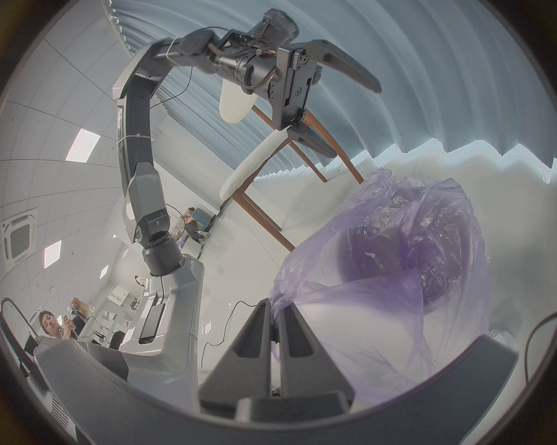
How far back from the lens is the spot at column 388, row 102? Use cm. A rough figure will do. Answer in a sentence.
In this image, the depth of the spot at column 388, row 102 is roughly 37 cm.
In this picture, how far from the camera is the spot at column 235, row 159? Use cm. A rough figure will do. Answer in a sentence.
The distance between the lens and the spot at column 235, row 159 is 254 cm.
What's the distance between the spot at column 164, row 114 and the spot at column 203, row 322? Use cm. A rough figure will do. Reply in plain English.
Straight-line distance, the spot at column 164, row 114 to the spot at column 203, row 322: 467 cm.
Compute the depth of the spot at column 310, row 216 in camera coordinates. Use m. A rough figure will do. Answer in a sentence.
The distance between the lens and the spot at column 310, row 216 is 0.82 m.
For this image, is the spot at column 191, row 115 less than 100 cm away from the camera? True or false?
false
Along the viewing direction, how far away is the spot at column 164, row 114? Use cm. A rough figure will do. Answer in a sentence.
Relative to the camera, the spot at column 164, row 114 sits at a depth of 278 cm.
